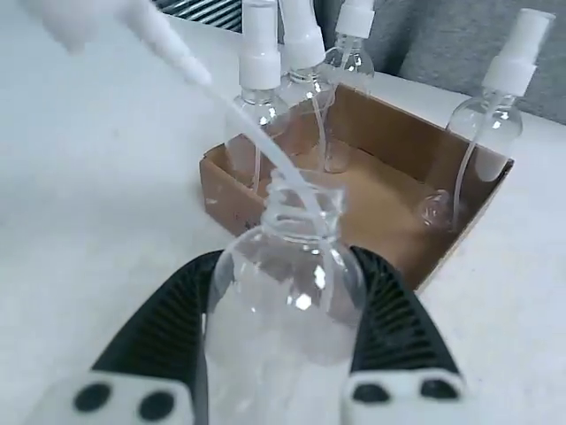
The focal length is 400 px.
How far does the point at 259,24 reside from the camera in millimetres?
200

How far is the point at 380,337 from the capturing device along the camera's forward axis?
0.09 m

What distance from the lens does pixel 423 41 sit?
45.5 cm

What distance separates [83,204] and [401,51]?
0.39 metres

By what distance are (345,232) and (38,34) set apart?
50.6 centimetres

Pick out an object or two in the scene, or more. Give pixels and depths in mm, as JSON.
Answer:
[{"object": "cardboard box", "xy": [389, 146], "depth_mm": 347}]

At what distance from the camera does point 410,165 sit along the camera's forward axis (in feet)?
1.13

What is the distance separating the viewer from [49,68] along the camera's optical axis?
46.4cm

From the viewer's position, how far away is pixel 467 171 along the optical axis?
0.870 ft

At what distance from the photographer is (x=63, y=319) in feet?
0.80

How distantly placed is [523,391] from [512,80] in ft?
0.58

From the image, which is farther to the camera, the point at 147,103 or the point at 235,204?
the point at 147,103

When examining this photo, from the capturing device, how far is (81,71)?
0.47 metres

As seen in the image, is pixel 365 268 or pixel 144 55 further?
pixel 144 55

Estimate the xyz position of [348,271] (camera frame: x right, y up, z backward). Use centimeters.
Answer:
(1.7, -1.7, -11.7)

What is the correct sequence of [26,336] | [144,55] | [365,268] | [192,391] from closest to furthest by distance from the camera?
1. [192,391]
2. [365,268]
3. [26,336]
4. [144,55]

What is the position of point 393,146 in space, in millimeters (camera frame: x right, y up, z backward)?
(89, 57, -344)

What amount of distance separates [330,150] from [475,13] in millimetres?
230
